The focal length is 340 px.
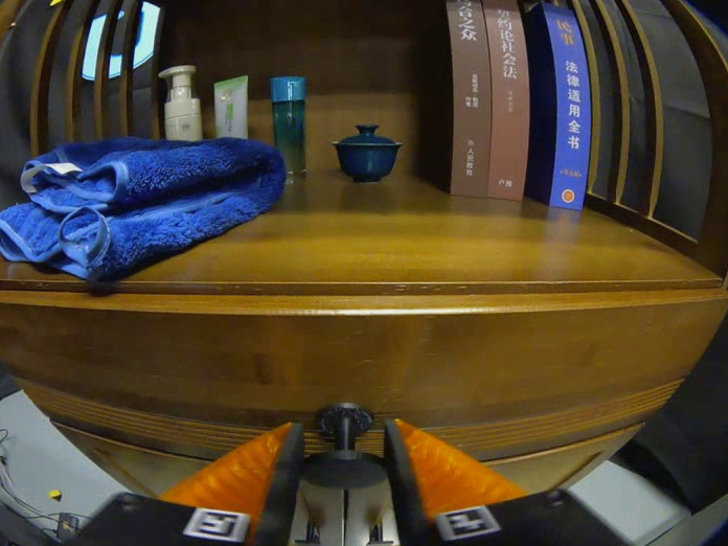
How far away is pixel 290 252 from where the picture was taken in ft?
0.523

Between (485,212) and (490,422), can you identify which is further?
(485,212)

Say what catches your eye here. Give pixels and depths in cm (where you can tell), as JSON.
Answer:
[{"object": "white pump bottle", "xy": [181, 105], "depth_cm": 30.6}, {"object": "teal bottle", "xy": [288, 122], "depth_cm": 33.6}, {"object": "small dark round knob", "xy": [345, 421]}, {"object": "countertop", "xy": [422, 251], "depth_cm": 16.3}, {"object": "folded blue towel", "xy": [138, 199], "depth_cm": 14.6}, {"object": "dark lidded bowl", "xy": [366, 156], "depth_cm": 32.3}]

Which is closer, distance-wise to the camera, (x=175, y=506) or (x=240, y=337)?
(x=175, y=506)

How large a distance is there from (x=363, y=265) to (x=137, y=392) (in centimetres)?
12.5

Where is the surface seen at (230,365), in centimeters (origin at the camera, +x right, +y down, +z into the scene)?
(-5.1, 4.0, 12.0)

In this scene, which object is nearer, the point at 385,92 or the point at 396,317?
the point at 396,317

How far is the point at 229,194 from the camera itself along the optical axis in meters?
0.208

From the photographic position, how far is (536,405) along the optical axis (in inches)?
5.28

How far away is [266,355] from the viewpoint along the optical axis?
120mm

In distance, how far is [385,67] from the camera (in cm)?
37.3

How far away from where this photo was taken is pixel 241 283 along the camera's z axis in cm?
12.8

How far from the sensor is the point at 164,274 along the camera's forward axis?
134mm

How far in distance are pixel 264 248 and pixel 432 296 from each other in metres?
0.088

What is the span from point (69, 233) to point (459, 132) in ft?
0.991

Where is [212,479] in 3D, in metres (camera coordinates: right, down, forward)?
(-0.045, 0.072, 0.078)

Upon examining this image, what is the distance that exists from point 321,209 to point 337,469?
0.191 m

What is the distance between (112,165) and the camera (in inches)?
5.32
